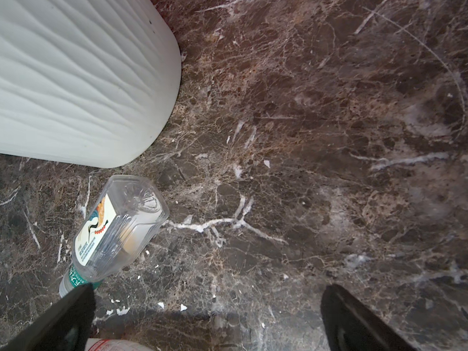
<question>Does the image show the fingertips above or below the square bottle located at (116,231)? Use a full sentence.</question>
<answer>The fingertips appear below the square bottle located at (116,231) in the image.</answer>
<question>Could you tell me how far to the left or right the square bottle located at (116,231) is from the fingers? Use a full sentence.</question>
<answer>In the left-right direction, the square bottle located at (116,231) is displaced from the claw by 3.2 inches to the left.</answer>
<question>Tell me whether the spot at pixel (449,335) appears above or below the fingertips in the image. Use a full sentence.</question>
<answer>The spot at pixel (449,335) appears below the fingertips in the image.</answer>
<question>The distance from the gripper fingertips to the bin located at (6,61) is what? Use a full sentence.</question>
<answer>From the fingertips, the distance to the bin located at (6,61) comes to 7.0 inches.</answer>
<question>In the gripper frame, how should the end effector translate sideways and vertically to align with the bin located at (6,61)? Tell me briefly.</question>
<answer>Shift 4.9 inches to the left and 3.1 inches up.</answer>
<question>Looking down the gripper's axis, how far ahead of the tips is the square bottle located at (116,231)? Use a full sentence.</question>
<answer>Along where the gripper points, the separation between its tips and the square bottle located at (116,231) is 4.1 inches.</answer>
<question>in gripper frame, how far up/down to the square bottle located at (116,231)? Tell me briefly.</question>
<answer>You'd move 2.2 inches down.</answer>
